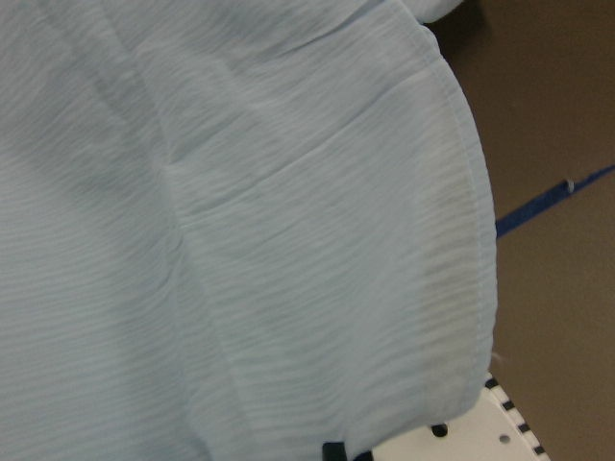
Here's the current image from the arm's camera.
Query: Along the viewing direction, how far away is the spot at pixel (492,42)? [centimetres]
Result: 25.1 cm
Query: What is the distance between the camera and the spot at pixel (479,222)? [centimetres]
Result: 21.0 cm
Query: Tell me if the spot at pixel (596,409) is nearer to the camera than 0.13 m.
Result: No
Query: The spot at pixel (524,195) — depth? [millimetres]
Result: 263 mm
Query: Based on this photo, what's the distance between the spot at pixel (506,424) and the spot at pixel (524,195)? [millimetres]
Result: 149 mm
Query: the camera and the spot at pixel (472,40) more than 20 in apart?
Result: No
